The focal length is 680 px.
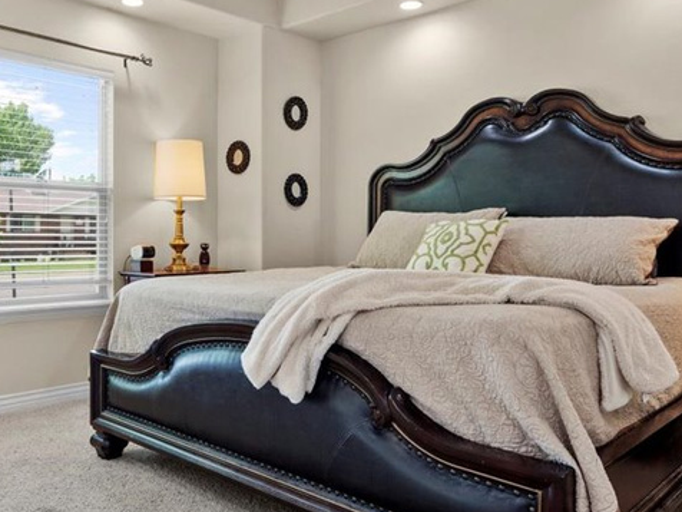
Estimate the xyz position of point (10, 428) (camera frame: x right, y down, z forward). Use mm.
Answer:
(-1678, 877, 3262)

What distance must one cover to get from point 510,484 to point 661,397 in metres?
0.90

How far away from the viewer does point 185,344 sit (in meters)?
2.56

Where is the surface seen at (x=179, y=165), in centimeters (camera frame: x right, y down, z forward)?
(-101, -56, 409)

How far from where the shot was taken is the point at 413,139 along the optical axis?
14.8 ft

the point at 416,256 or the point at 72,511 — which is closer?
the point at 72,511

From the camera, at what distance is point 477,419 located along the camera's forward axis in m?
1.81

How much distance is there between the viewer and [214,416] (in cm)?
245

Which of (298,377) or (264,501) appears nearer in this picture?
(298,377)

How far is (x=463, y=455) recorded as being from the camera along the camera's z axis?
180 centimetres

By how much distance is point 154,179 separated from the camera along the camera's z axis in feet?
14.1

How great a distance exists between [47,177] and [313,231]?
6.34 feet

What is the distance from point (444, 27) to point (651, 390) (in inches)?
115

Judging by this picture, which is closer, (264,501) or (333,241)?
(264,501)

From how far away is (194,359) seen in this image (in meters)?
2.52

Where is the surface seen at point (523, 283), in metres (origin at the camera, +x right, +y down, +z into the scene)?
(0.56, 0.08, 2.27)

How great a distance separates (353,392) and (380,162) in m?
2.84

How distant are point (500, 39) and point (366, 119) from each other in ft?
3.39

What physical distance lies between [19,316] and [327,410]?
231 centimetres

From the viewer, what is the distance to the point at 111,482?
8.62 feet

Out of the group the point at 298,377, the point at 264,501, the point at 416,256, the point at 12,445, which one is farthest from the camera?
the point at 416,256

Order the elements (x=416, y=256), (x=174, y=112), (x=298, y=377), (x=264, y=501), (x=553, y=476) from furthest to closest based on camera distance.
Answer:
(x=174, y=112)
(x=416, y=256)
(x=264, y=501)
(x=298, y=377)
(x=553, y=476)

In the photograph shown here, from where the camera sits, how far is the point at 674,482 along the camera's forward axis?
2.48 meters
